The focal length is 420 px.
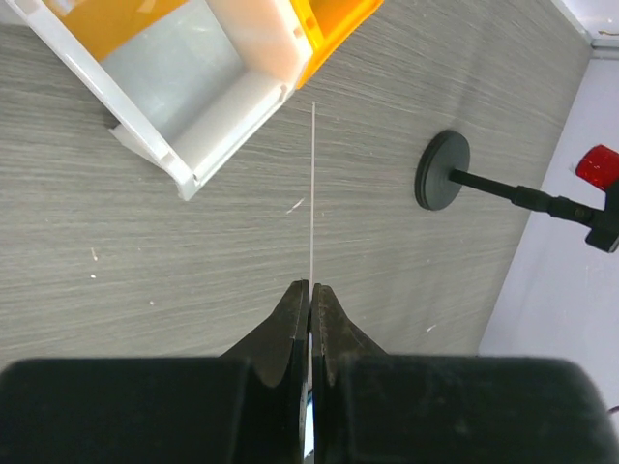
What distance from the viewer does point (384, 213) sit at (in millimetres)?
524

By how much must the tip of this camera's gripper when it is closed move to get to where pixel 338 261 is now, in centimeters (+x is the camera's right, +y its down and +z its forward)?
(3.5, 1.6, 34.7)

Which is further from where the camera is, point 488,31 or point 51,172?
point 488,31

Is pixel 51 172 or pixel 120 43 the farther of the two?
pixel 51 172

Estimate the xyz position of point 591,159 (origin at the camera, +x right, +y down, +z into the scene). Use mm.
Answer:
(298, -77, 433)

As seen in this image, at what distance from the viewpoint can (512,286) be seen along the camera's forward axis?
0.939m

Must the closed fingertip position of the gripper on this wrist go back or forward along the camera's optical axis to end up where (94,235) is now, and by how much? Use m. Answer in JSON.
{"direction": "forward", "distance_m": 0.149}

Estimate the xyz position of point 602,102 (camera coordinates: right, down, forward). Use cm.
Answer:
(58.1, -25.6, 81.4)

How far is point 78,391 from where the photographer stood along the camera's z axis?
0.032 m

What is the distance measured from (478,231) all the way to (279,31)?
58.4 centimetres

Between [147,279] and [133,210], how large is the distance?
0.203 feet

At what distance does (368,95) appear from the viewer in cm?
43.0

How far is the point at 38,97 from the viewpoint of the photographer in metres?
0.248

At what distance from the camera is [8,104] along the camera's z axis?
0.787 ft

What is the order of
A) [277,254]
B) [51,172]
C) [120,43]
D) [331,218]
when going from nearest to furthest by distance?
[120,43] → [51,172] → [277,254] → [331,218]

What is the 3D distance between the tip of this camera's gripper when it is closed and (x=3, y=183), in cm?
21.5

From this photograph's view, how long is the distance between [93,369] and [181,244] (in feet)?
1.073

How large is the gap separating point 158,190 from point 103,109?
0.227ft

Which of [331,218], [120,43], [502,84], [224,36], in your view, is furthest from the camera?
[502,84]

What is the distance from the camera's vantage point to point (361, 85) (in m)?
0.419

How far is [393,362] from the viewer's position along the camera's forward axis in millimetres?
34

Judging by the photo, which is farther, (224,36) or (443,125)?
(443,125)

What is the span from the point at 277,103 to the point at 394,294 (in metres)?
0.384

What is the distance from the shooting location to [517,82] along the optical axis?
2.082 ft

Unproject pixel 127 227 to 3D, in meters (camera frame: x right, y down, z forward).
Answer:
(-0.136, -0.003, 0.313)

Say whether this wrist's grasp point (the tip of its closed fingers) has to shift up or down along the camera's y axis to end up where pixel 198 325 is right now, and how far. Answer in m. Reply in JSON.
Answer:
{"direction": "down", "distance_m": 0.069}

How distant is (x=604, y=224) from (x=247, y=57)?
390mm
